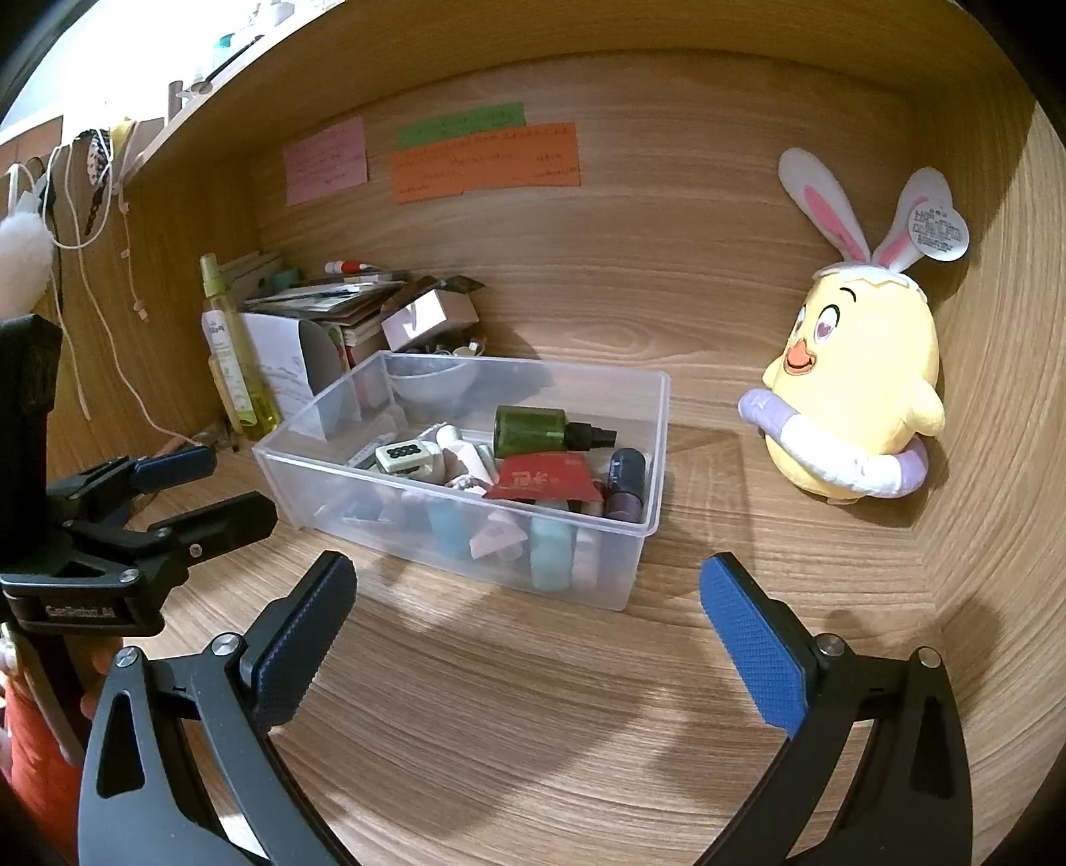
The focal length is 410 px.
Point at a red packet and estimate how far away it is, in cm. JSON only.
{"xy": [547, 477], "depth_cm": 24.3}
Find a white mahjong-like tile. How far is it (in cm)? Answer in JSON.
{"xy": [404, 457], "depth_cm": 26.8}
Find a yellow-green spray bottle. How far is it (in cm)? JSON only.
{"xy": [230, 354], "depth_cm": 34.4}
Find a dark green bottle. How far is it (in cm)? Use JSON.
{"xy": [533, 427], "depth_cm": 30.3}
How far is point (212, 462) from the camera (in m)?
0.192
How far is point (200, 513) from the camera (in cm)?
11.0
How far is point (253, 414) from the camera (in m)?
0.385
